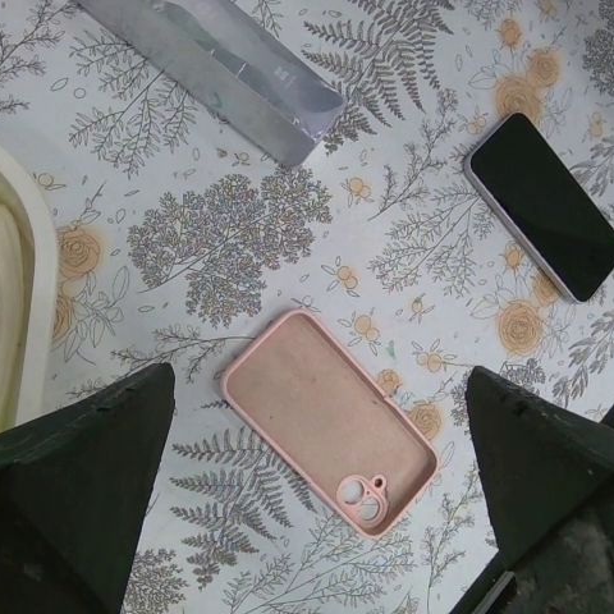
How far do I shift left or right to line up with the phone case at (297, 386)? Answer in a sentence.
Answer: It comes to 15 mm left.
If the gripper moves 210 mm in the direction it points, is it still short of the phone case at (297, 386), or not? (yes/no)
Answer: No
